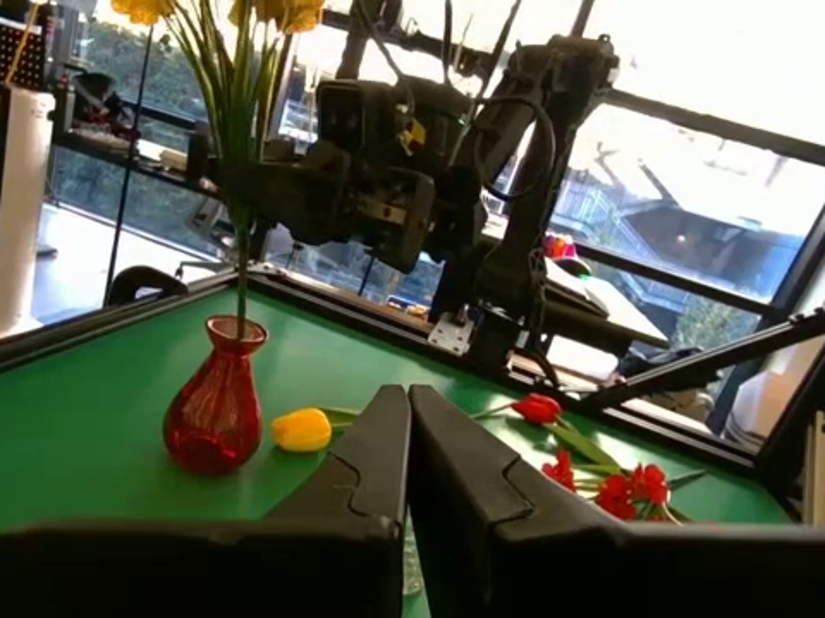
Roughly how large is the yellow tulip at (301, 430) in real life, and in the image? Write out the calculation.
True span ≈ 4.6 cm
Edge pixels: (272, 430), (330, 430)
Span in the image = 330 − 272 = 58 px
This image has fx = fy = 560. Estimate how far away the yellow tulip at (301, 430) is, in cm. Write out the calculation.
Distance from the camera = focal length × true span / span in the image = 560 × 4.6 / 58 = 44.4 cm
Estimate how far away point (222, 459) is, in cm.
37.5
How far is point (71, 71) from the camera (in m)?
2.099
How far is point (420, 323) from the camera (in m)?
0.819
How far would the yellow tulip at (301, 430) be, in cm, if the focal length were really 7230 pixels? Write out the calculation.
Distance from the camera = focal length × true span / span in the image = 7230 × 4.6 / 58 = 573.4 cm
